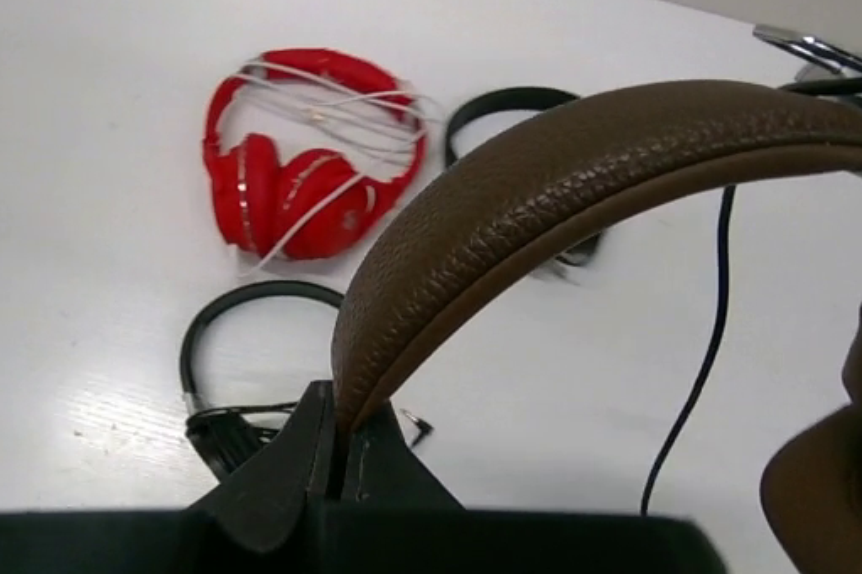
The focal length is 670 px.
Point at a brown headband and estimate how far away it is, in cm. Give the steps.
Position in the image: (564, 169)
Edges: (335, 326), (795, 94)
Span in the image = √((795 - 335)² + (326 - 94)²) = 515 px
Physical span ≈ 8.8 cm
Depth = focal length × physical span / span in the image = 670 × 8.8 / 515 = 11.4 cm
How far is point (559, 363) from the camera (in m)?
0.534
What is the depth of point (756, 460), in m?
0.528
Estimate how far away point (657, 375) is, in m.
0.539
